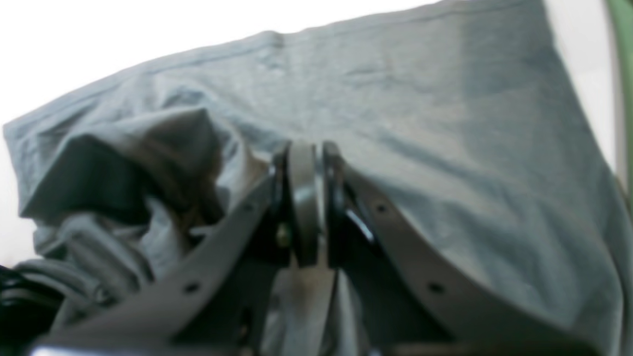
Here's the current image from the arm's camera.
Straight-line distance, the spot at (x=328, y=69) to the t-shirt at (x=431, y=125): 9.8 centimeters.
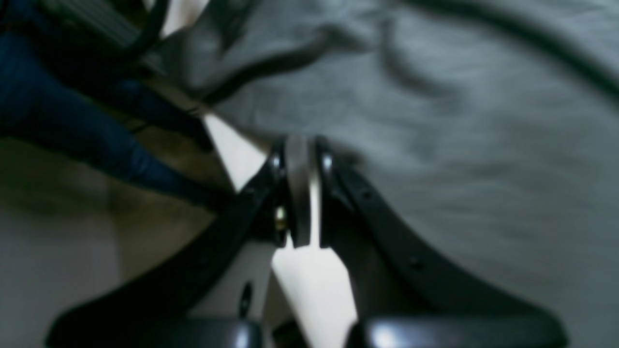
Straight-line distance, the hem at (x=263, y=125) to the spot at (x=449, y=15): 16.9 centimeters.
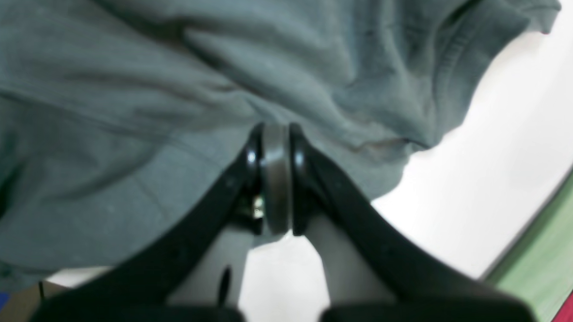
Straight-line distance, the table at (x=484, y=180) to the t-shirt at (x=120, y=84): 26.8 centimeters.
